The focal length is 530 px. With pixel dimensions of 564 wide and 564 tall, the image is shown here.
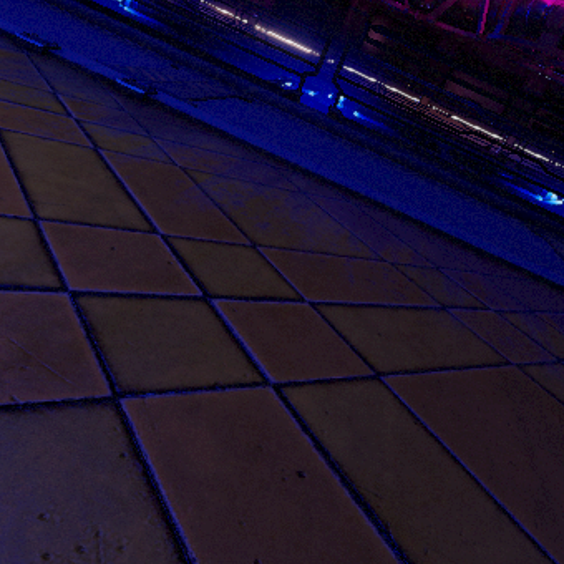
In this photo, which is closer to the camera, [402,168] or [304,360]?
[304,360]

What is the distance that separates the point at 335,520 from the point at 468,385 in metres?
1.01

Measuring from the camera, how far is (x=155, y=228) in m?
2.11

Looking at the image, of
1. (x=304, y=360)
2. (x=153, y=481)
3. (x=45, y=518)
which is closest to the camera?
(x=45, y=518)

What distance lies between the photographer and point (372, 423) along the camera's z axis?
4.86 ft

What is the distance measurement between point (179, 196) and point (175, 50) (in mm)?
5851

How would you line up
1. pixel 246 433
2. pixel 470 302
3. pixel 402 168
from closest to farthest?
pixel 246 433, pixel 470 302, pixel 402 168

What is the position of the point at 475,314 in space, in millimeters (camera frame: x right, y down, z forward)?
(990, 177, 2679)

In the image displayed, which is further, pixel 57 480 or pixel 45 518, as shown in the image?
pixel 57 480

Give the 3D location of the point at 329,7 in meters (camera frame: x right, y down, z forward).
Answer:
(0.63, -3.51, 7.18)

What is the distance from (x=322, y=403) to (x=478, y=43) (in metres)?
29.0

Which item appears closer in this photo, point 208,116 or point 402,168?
point 208,116

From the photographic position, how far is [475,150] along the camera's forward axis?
18.4 m

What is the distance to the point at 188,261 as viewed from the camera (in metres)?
1.96

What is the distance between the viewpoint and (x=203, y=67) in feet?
24.9

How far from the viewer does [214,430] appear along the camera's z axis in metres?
1.22

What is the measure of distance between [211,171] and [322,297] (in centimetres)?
132

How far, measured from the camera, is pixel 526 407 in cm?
195

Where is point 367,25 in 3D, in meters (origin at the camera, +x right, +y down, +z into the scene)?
(1.12, -3.27, 7.16)

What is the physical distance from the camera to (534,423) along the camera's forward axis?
1860 mm

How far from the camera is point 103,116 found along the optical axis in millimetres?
3247

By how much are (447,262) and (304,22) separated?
3022 centimetres

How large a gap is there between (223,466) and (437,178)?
6.90 meters
